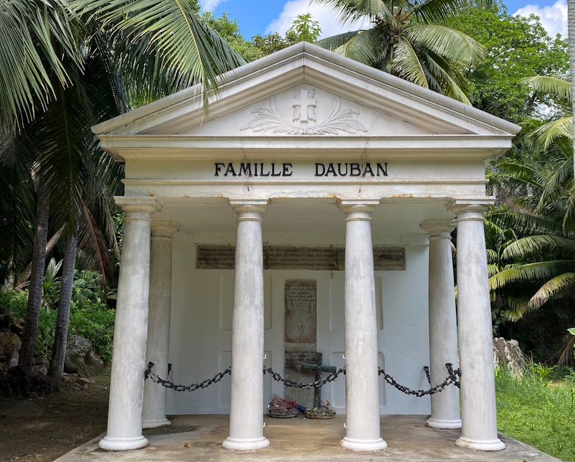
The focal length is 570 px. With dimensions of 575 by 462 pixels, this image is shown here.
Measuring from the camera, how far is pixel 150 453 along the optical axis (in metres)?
7.90

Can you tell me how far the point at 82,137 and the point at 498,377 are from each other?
14.5 meters

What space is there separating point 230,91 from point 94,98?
15.6 feet

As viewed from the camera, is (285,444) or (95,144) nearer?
(285,444)

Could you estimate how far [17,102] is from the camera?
301 inches

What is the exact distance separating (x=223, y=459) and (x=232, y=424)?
0.73m

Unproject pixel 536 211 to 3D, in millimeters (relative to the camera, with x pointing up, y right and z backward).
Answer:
(816, 10530, -23934)

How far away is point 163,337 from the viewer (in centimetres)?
1021

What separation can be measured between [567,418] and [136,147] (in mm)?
11245

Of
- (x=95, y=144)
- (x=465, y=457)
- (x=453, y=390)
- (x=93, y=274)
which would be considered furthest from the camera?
(x=93, y=274)

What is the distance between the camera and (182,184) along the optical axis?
8.75 meters

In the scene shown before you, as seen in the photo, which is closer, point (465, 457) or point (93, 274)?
point (465, 457)

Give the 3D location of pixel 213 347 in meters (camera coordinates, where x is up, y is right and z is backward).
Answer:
(-2.43, -1.54, -11.84)

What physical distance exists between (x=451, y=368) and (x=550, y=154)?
16376 millimetres

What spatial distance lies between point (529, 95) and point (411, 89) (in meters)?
23.3

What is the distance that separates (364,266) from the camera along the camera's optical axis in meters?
8.58

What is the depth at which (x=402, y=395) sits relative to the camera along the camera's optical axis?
37.6 ft

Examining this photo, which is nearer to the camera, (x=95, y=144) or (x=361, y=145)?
(x=361, y=145)

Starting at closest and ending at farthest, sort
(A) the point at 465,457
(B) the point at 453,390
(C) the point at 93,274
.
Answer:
1. (A) the point at 465,457
2. (B) the point at 453,390
3. (C) the point at 93,274

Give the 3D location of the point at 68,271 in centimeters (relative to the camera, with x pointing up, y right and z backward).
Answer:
(-117, -633, -1663)

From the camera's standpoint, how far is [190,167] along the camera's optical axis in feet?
28.8

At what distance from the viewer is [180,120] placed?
8650mm

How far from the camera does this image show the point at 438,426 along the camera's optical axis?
9.83 meters
